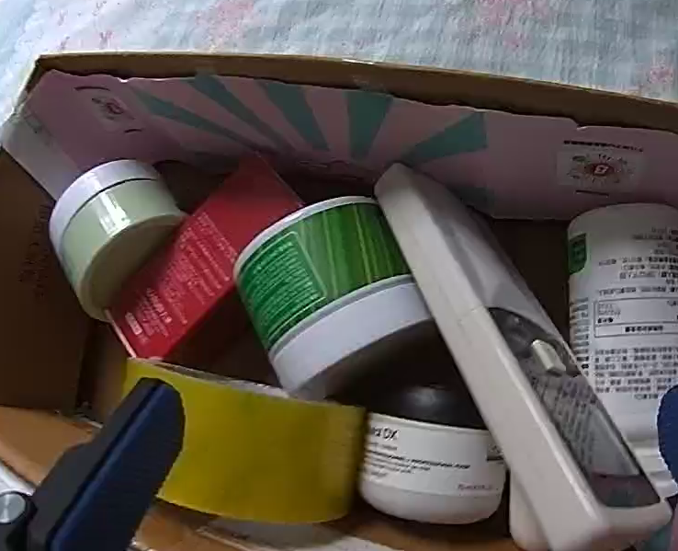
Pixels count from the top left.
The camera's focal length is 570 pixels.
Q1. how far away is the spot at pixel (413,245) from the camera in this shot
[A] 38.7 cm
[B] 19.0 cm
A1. B

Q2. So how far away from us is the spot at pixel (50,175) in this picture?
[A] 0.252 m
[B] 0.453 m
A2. A

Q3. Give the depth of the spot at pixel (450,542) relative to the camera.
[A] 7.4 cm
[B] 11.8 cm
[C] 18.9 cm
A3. C

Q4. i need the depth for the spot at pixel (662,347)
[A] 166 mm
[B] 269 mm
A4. A

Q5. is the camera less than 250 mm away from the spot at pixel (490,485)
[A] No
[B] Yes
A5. B

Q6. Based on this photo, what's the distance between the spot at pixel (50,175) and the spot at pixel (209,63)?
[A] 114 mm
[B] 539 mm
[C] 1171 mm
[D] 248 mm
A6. A

